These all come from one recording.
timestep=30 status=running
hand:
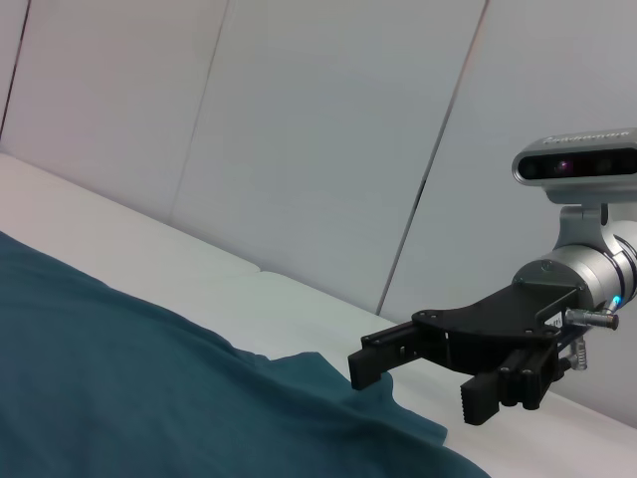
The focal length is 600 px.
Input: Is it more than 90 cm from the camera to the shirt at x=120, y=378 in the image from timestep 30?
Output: No.
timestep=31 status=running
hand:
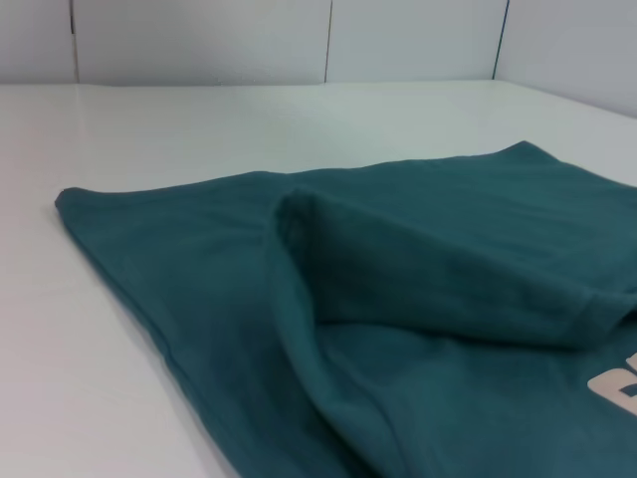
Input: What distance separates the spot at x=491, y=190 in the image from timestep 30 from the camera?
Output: About 83.3 cm from the camera.
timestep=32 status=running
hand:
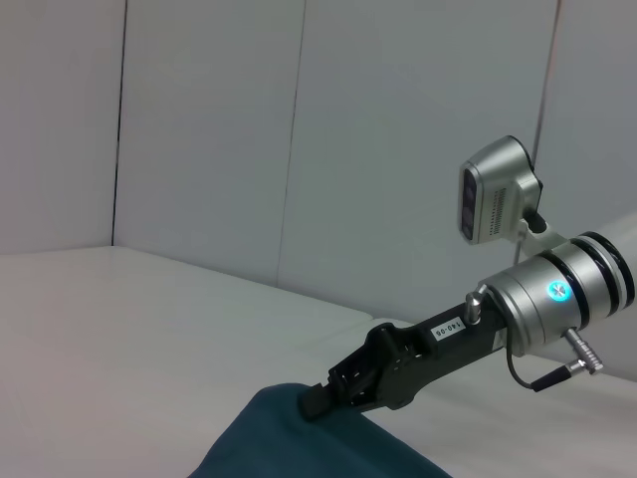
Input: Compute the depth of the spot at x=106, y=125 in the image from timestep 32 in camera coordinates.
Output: The depth is 118.2 cm.
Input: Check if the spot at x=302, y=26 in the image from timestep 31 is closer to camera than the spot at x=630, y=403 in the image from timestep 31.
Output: No.
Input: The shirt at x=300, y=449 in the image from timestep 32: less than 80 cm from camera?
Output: Yes.
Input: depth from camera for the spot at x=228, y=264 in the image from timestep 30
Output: I'd estimate 90.4 cm.
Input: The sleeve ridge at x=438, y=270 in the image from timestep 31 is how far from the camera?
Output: Estimated at 32.7 cm.
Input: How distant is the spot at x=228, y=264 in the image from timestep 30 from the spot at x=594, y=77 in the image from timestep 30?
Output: 55.5 cm or so.
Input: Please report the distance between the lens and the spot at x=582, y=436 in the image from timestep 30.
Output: Approximately 68.1 cm.
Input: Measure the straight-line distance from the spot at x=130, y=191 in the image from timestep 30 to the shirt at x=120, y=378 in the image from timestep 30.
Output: Around 64.9 cm.
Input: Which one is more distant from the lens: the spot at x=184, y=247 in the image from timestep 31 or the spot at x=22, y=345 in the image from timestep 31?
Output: The spot at x=184, y=247 in the image from timestep 31, it's more distant.
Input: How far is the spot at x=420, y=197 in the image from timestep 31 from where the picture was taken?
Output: About 55.7 cm.
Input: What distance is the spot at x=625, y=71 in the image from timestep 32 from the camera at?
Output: Looks like 76.8 cm.
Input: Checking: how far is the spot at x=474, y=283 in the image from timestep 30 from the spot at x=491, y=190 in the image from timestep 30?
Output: Estimated: 13.1 cm.
